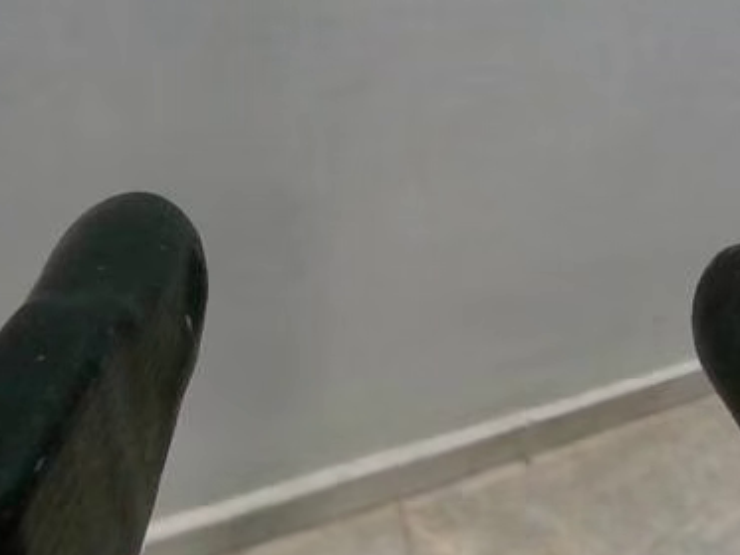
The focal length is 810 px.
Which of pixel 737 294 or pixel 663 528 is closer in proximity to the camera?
pixel 737 294

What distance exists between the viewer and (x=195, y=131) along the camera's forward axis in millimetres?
513

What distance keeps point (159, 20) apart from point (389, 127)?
0.604ft

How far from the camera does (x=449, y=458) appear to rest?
37.42 inches

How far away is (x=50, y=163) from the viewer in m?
0.491

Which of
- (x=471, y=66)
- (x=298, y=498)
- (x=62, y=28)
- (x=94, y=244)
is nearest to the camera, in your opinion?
(x=94, y=244)

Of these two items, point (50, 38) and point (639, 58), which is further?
point (639, 58)

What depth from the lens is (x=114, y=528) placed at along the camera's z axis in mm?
75

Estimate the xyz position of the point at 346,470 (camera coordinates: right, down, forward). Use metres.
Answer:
(-0.025, 0.211, 0.897)

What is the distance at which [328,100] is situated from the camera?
535 millimetres

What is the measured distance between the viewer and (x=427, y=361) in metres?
0.813

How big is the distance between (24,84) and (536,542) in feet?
2.493

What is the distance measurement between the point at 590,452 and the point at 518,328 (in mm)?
295

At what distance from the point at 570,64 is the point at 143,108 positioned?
31.3cm

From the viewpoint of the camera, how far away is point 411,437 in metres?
0.908

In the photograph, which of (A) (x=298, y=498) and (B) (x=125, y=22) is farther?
(A) (x=298, y=498)

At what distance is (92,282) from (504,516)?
95.2cm

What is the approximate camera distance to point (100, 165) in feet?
1.654

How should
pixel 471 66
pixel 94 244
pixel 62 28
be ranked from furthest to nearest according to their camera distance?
pixel 471 66, pixel 62 28, pixel 94 244

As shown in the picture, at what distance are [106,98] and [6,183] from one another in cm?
8.2

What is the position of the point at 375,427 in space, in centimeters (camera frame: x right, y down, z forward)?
(0.8, 15.8, 86.5)

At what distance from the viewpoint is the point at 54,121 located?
0.472 meters

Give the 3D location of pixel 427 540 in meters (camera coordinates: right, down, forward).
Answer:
(0.067, 0.301, 0.941)
